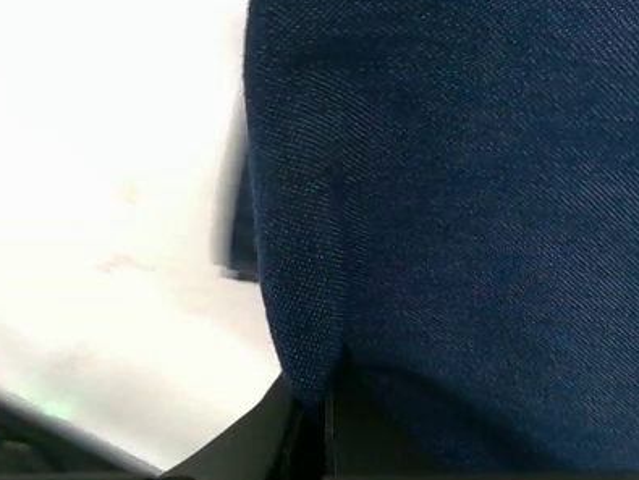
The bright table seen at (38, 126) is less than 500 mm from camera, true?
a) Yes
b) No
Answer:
a) Yes
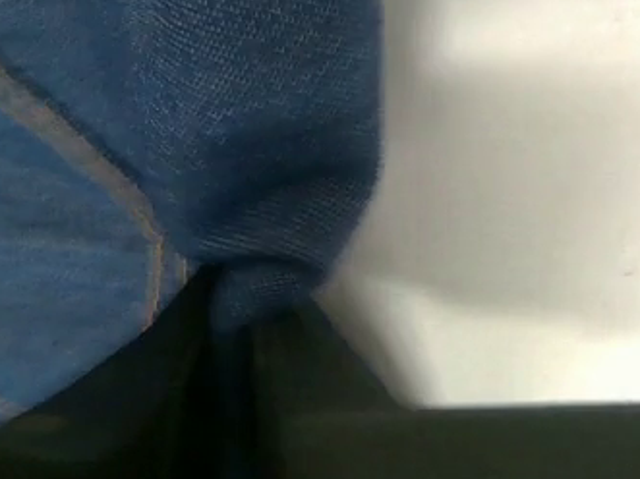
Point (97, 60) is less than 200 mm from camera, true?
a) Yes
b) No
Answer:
a) Yes
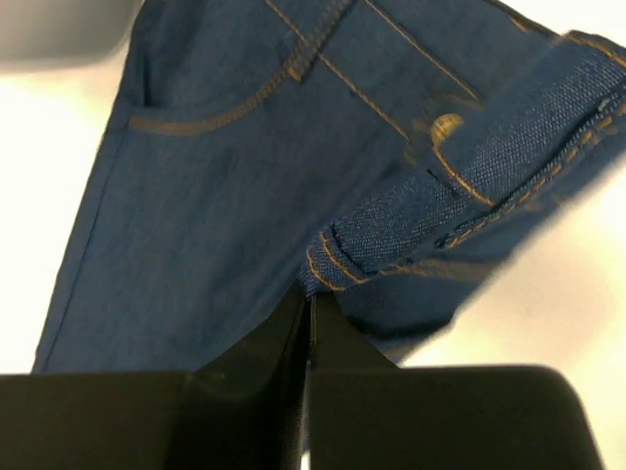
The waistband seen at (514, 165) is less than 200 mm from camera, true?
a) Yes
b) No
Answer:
a) Yes
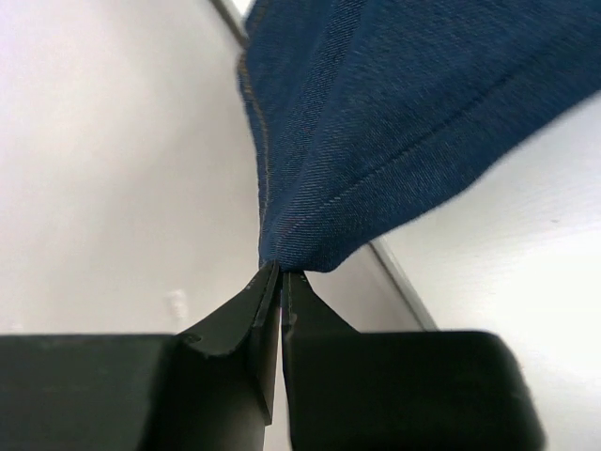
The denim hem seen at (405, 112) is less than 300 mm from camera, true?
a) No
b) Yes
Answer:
b) Yes
